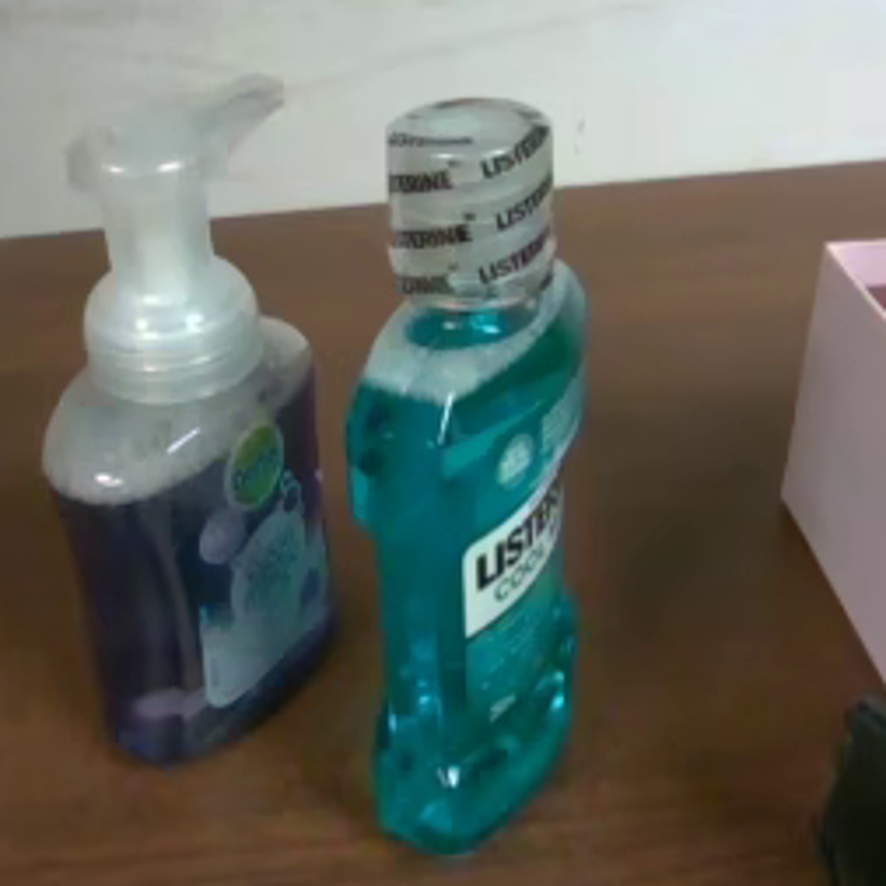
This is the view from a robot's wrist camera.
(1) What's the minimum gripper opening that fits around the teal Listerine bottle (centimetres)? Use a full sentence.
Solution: The teal Listerine bottle is roughly 4.4cm across.
